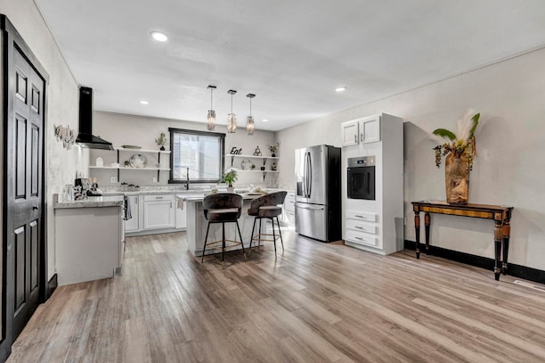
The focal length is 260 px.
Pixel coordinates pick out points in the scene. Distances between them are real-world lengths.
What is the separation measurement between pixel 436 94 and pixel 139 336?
4709 millimetres

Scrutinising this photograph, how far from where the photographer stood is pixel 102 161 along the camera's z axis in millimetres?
5454

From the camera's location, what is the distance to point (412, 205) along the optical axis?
4.00 meters

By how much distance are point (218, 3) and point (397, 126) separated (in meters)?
3.28

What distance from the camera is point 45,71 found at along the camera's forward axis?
245cm

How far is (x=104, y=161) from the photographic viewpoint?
18.3ft

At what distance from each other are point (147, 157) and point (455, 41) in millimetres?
5957

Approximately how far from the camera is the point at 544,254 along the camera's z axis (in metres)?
2.93

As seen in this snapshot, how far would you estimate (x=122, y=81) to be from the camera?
12.8 feet

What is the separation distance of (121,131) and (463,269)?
22.0 feet

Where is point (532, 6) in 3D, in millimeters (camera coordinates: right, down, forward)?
(2216, -1484, 2215)

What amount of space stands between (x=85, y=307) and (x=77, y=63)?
2.94 meters

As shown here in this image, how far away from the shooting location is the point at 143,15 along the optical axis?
2.33m

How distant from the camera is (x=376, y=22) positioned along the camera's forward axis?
7.96ft

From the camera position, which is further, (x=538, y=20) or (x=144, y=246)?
(x=144, y=246)

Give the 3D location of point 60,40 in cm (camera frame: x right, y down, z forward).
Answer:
(-228, -151, 276)

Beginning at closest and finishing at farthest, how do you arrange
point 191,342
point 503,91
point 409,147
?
point 191,342, point 503,91, point 409,147

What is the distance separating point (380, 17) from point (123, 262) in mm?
4271

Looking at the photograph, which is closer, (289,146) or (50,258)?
(50,258)

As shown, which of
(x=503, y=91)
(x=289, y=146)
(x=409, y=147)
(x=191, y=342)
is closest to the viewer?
(x=191, y=342)

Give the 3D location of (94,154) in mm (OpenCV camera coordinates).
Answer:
(-3792, -569, 5477)

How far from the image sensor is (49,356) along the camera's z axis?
169 centimetres

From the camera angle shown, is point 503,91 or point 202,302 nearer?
point 202,302
